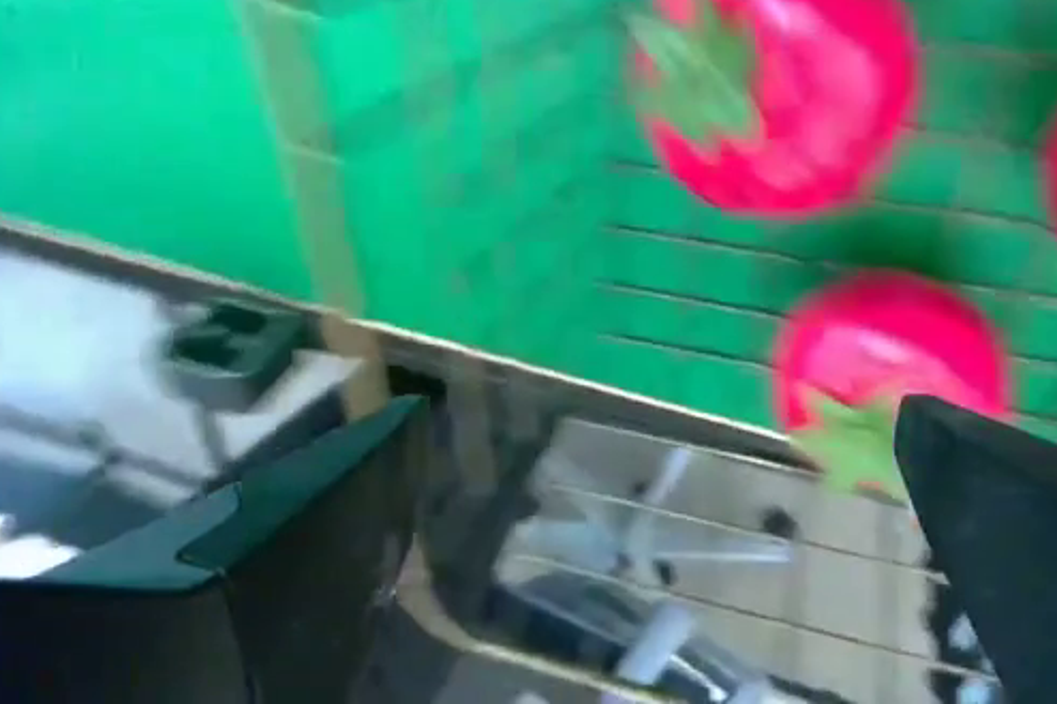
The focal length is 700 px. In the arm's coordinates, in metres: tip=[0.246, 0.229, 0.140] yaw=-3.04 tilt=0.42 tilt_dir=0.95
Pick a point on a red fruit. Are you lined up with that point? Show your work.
Red fruit: at (777, 52)
Going straight down, the gripper lands at: (765, 161)
Gap right in the picture ≈ 0.000 m
Gap up in the picture ≈ 0.028 m
Picture right, in the arm's axes = (cos(yaw), sin(yaw)) = (cos(-3.04), sin(-3.04)) = (-0.995, -0.101)
Picture up, in the arm's axes = (-sin(yaw), cos(yaw)) = (0.101, -0.995)
Move = gap right × picture right + gap up × picture up = 0.000 × (-0.995, -0.101) + 0.028 × (0.101, -0.995) = (0.003, -0.028) m
Target = tip + move = (0.246, 0.229) + (0.003, -0.028) = (0.249, 0.201) m
Length of the move = √(0.003² + (-0.028)²) = 0.028 m
Lined up (within 0.02 m)? 0.028 ≥ 0.02, so no
